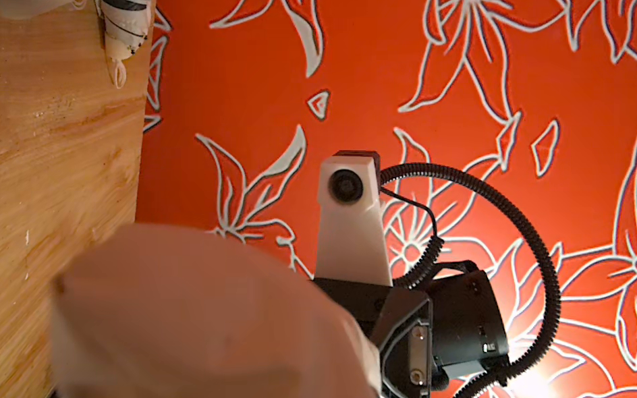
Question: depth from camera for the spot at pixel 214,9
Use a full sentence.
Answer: In camera coordinates, the spot at pixel 214,9 has a depth of 66.5 centimeters.

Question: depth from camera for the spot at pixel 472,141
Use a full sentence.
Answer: In camera coordinates, the spot at pixel 472,141 has a depth of 75.0 centimeters.

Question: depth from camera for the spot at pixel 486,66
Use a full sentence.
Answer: In camera coordinates, the spot at pixel 486,66 has a depth of 71.7 centimeters.

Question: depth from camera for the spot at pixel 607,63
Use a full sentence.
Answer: In camera coordinates, the spot at pixel 607,63 has a depth of 72.7 centimeters.

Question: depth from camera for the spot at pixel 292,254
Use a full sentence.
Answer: In camera coordinates, the spot at pixel 292,254 has a depth of 79.0 centimeters.

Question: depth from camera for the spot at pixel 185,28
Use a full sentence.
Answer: In camera coordinates, the spot at pixel 185,28 has a depth of 67.0 centimeters.

